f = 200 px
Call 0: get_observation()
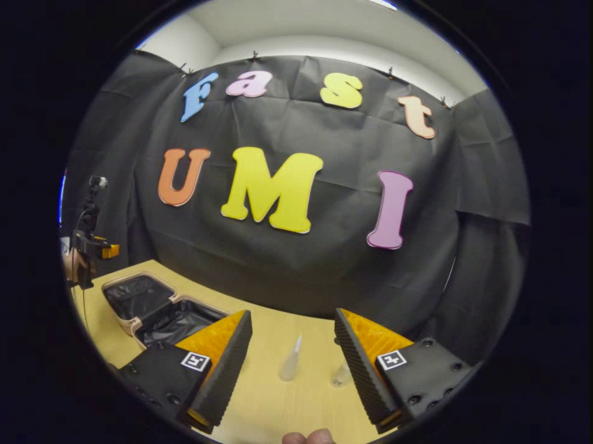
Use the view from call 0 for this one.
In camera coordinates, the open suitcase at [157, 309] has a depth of forty-seven centimetres.
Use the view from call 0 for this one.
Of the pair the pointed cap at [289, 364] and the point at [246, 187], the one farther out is the point at [246, 187].
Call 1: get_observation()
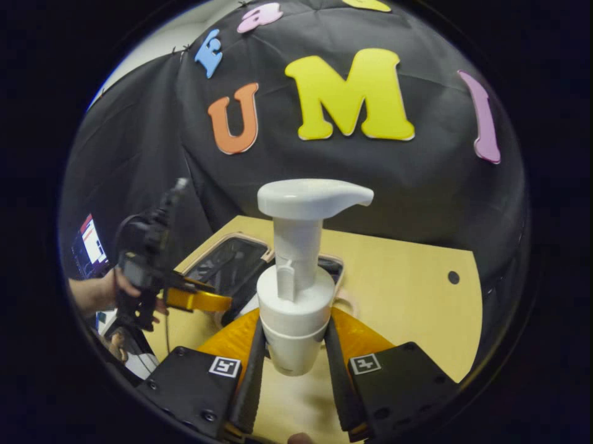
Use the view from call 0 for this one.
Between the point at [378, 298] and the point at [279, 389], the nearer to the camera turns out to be the point at [279, 389].
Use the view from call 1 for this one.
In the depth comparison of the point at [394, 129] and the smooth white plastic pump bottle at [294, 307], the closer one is the smooth white plastic pump bottle at [294, 307].
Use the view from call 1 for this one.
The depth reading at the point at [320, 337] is eleven centimetres.
